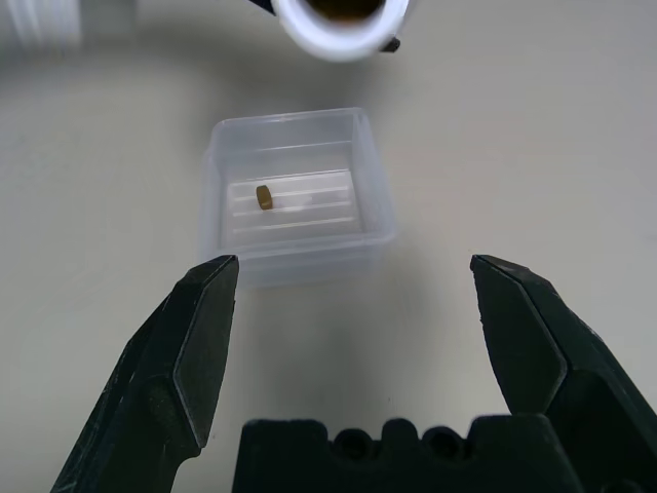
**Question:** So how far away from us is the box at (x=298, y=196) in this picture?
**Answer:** around 0.270 meters

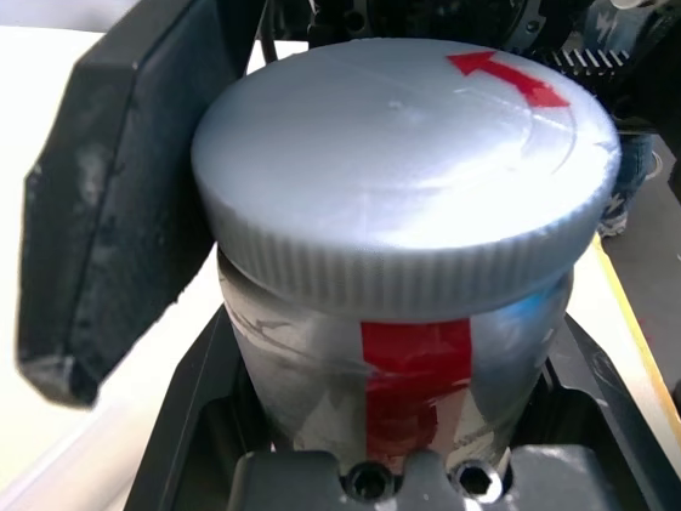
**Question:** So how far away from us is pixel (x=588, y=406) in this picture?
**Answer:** around 0.082 meters

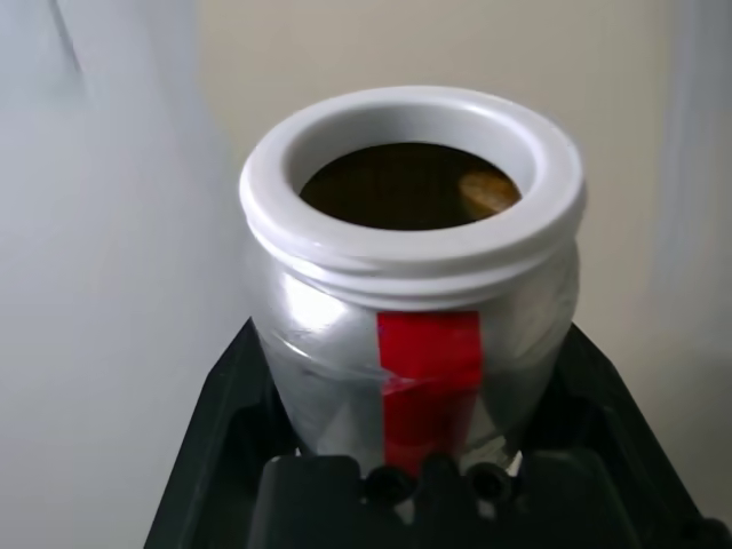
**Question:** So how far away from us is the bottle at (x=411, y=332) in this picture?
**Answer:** around 0.062 meters

